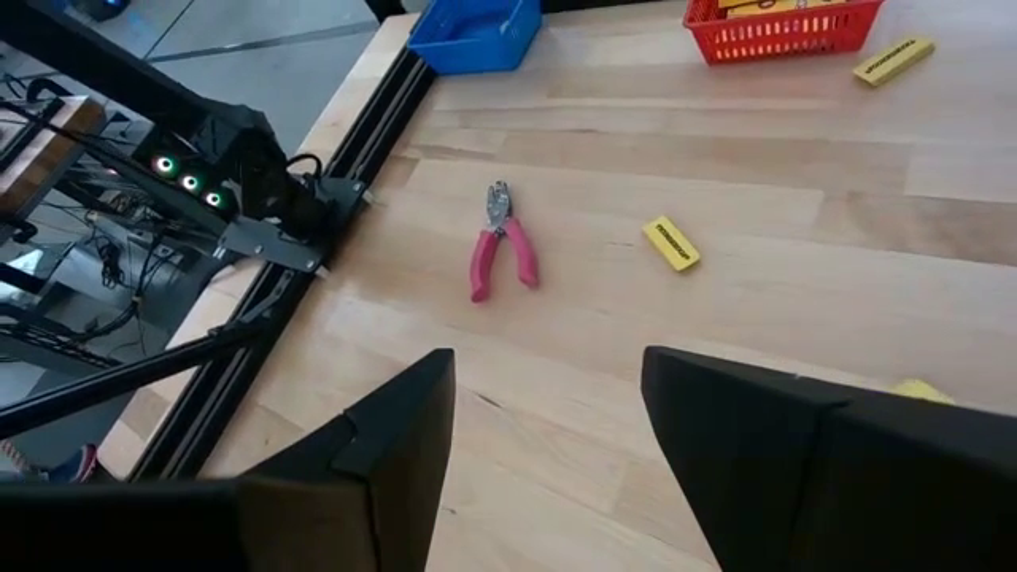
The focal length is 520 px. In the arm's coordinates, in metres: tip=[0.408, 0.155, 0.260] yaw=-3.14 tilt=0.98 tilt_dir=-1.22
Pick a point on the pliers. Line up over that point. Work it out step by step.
Pliers: at (502, 223)
Where the gripper would land: (723, 515)
Offset right in the image ≈ -0.149 m
Offset up in the image ≈ 0.267 m
Image right, in the arm's axes = (cos(yaw), sin(yaw)) = (cos(-3.14), sin(-3.14)) = (-1.000, -0.002)
Image up, in the arm's axes = (-sin(yaw), cos(yaw)) = (0.002, -1.000)
Move = offset right × image right + offset up × image up = -0.149 × (-1.000, -0.002) + 0.267 × (0.002, -1.000) = (0.150, -0.267) m
Target = tip + move = (0.408, 0.155) + (0.150, -0.267) = (0.558, -0.112) m
Length of the move = √(0.150² + (-0.267)²) = 0.306 m
Lined up already (within 0.02 m)? 0.306 ≥ 0.02, so no
